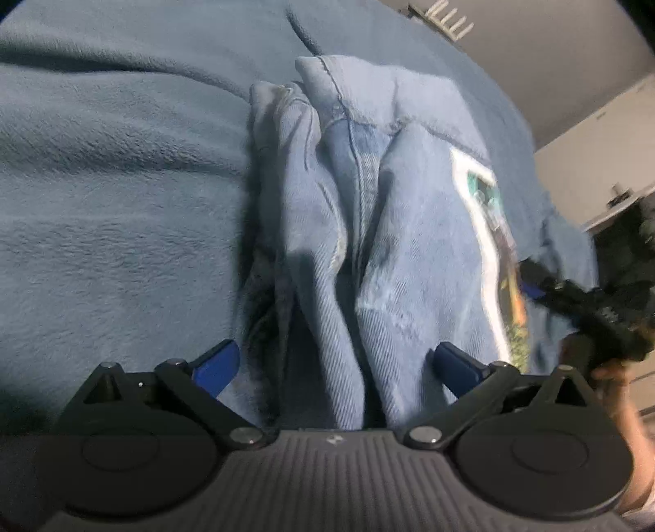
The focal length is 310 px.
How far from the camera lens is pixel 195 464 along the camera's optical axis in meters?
0.048

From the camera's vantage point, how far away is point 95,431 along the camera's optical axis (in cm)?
4.9

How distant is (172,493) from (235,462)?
0.016 metres

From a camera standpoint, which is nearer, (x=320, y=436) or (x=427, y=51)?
(x=320, y=436)

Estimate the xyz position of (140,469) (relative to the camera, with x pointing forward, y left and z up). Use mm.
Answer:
(43, 39, -39)

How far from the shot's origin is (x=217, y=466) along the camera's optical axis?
0.166 feet

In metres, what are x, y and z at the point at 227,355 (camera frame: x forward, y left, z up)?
(0.123, 0.046, -0.034)

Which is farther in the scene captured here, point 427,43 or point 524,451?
point 427,43

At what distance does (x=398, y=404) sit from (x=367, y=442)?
63 mm

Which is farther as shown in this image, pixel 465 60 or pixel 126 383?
pixel 465 60

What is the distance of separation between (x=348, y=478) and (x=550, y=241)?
2.400 ft

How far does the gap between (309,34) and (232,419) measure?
1.301 feet

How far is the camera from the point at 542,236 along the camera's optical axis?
571 mm

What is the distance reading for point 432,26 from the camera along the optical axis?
4.416 ft

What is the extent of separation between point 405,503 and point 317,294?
0.090 m

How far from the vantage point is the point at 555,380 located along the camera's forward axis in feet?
0.249

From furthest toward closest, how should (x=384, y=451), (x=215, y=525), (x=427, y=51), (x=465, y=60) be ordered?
(x=465, y=60), (x=427, y=51), (x=384, y=451), (x=215, y=525)

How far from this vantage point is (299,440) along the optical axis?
0.061 m

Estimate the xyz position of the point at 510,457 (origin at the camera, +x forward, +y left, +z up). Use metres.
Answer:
(0.048, -0.036, -0.038)

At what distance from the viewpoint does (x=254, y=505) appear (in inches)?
1.66

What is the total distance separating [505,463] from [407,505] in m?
0.022

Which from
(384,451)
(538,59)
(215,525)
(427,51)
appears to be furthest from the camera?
(538,59)

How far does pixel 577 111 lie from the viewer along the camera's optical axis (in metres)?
1.794
